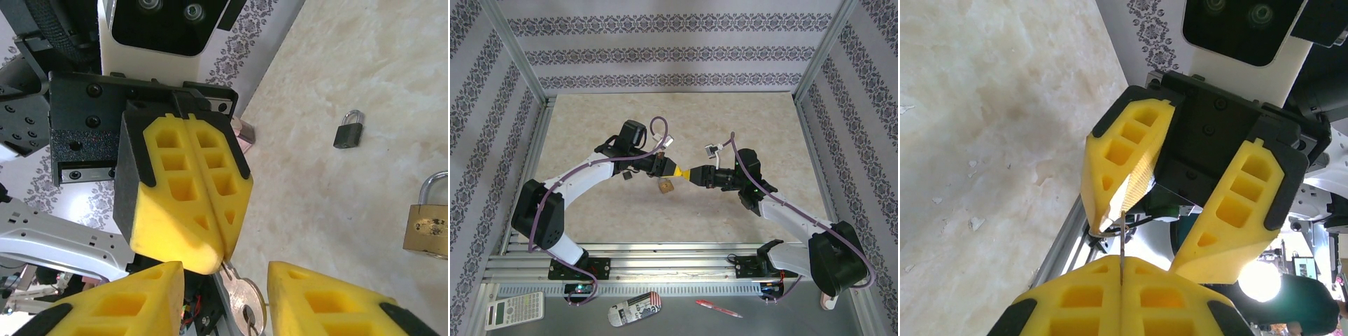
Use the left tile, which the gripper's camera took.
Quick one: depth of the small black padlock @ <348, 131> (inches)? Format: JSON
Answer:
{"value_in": 13.4}
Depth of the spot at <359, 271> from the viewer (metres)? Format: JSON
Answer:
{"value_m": 0.266}
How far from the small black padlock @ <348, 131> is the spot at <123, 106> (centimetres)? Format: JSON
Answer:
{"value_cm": 29.1}
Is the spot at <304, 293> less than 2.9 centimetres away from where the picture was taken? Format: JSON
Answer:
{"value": false}
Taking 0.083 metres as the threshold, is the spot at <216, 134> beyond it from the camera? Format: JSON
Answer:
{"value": true}
